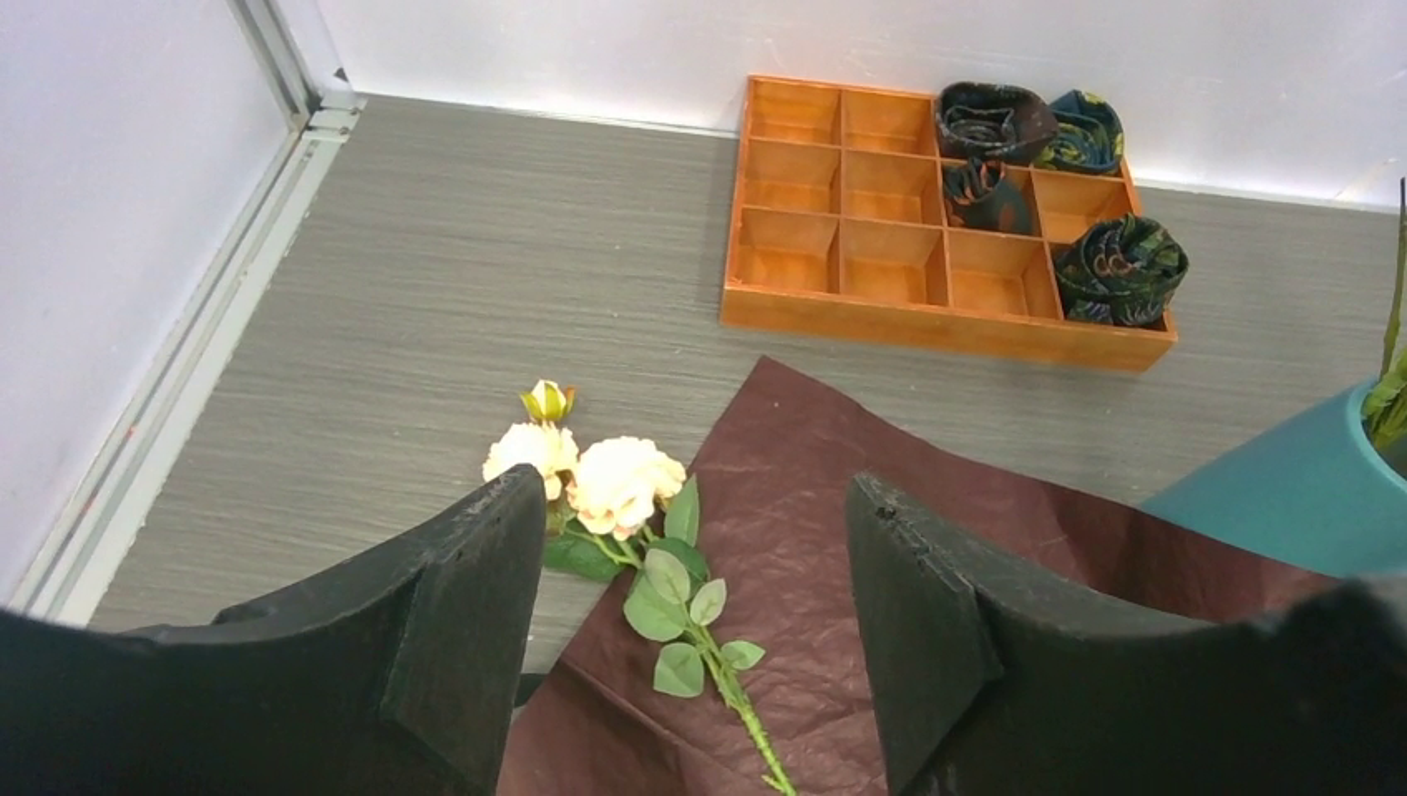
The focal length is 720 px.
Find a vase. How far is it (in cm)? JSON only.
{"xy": [1296, 498], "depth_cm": 32.9}
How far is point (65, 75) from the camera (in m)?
0.478
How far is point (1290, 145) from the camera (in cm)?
66.6
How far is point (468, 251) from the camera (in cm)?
60.2
